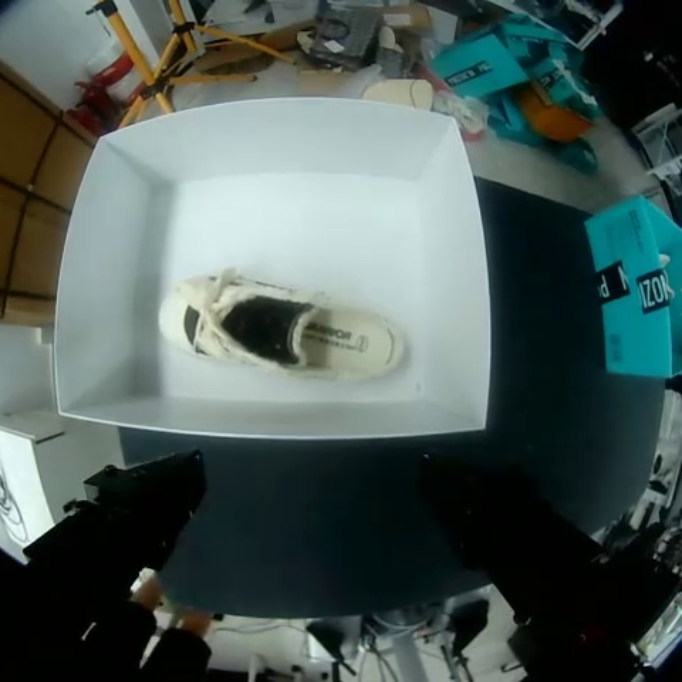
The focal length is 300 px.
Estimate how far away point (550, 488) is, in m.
0.344
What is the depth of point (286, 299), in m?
0.262
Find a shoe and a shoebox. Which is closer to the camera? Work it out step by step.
Shoe: at (233, 318), depth: about 27.5 cm
Shoebox: at (306, 192), depth: about 34.1 cm
Comparison: 27.5 < 34.1
Closer to the camera: shoe
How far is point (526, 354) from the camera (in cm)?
34.5
